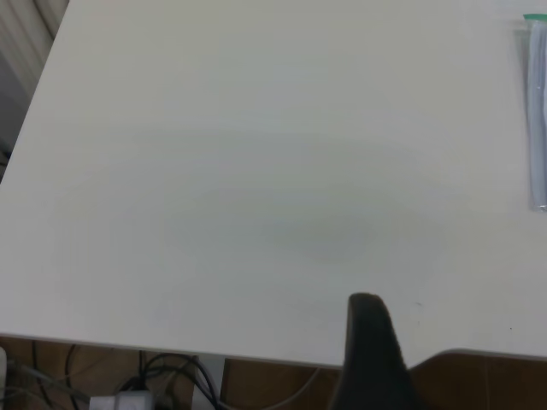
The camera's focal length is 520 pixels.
Checking: how far is point <361, 199> from my camera right now, in mm? That's 523 millimeters.
In three-dimensional space, how far apart are point <361, 199> and point <424, 386>, in mm? About 852 millimeters apart.
Point <442, 172> is further than point <255, 356> by how much, in mm? That's about 75 millimeters.
Depth of point <106, 282> from the viewer, in mm? It's about 492 millimeters away.
What distance separates point <424, 386> from the camera, in mm? It's roughly 1221 millimeters from the lens.
Estimate the camera's range to point <60, 360>. (Unit: mm) 1257 millimeters from the camera.
Distance, point <49, 170> to point <442, 172>, in mm? It's about 403 millimeters.
